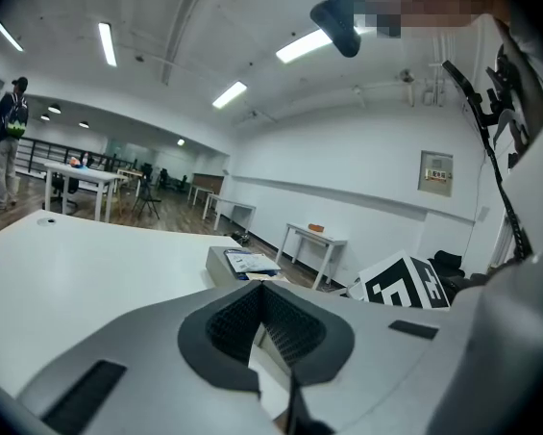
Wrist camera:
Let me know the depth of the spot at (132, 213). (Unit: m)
2.112 m

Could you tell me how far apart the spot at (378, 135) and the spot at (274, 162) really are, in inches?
85.6 in

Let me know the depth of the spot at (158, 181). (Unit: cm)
490.1 cm

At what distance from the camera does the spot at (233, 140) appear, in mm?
4357 mm

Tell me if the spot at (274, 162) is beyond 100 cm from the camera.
Yep

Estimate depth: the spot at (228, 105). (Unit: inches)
129.5 in

